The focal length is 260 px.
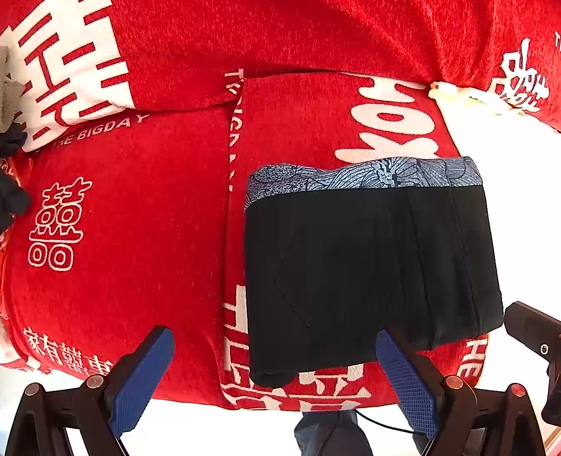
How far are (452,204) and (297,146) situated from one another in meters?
0.217

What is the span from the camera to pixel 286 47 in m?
0.324

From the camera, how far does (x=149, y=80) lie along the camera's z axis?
343 mm

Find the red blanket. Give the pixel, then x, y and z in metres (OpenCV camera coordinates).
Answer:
(140, 229), at (-0.200, -0.001, 0.330)

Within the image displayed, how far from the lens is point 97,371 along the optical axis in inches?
11.53

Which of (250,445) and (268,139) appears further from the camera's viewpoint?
(250,445)

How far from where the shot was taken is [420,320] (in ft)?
0.674

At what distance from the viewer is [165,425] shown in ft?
2.343

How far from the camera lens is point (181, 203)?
34.4cm

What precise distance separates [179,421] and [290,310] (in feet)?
3.005

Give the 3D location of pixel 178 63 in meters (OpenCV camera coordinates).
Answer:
(-0.163, -0.277, 0.338)

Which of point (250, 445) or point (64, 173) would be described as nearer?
point (64, 173)

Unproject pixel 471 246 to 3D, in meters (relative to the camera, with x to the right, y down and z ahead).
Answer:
(0.201, 0.014, 0.215)

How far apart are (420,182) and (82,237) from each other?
18.73 inches

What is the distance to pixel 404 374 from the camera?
0.079 meters

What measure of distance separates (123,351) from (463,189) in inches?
19.00

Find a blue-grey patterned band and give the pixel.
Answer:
[364,175]

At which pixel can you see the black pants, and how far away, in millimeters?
[364, 271], 224 millimeters

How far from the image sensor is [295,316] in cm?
21.8

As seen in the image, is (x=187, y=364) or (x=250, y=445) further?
(x=250, y=445)
